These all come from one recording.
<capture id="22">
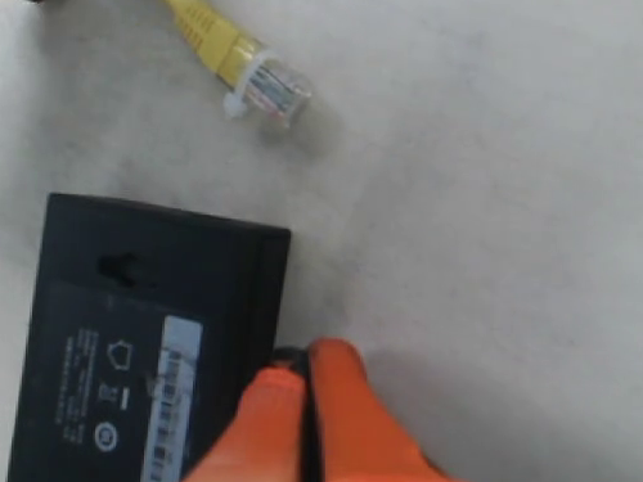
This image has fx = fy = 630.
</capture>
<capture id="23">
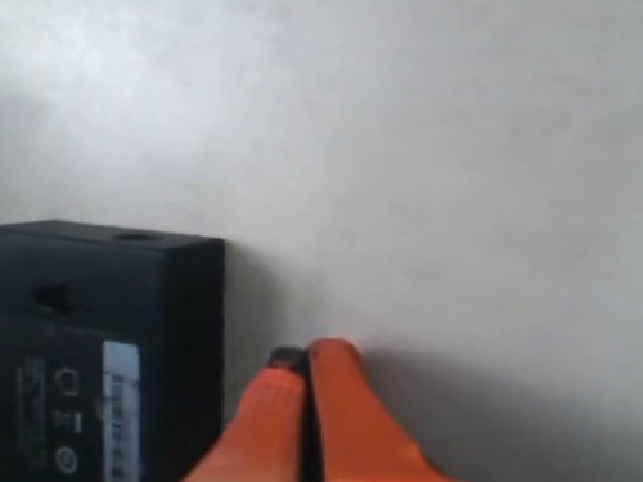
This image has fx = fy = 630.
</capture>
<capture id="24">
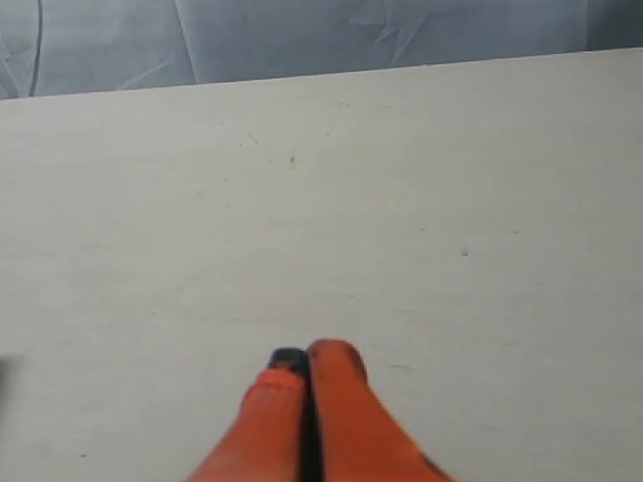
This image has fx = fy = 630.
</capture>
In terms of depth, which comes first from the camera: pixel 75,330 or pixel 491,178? pixel 75,330
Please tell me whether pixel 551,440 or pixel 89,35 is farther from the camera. pixel 89,35
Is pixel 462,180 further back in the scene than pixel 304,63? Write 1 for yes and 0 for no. 0
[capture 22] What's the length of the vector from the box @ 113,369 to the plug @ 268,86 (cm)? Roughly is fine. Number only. 7
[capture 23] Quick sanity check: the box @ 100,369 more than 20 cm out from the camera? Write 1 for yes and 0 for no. 0
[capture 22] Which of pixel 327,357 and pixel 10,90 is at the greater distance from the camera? pixel 10,90
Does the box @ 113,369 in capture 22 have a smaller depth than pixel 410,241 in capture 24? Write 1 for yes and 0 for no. 1
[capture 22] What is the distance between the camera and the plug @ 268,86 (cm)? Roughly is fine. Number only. 14
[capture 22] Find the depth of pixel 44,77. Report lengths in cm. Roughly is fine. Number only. 17
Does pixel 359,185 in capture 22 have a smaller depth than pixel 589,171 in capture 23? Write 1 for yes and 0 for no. 0
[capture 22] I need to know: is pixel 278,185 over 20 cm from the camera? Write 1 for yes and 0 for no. 0
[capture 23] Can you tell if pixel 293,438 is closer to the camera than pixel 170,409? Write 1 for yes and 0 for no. 1
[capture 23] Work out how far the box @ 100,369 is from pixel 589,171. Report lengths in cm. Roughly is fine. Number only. 10
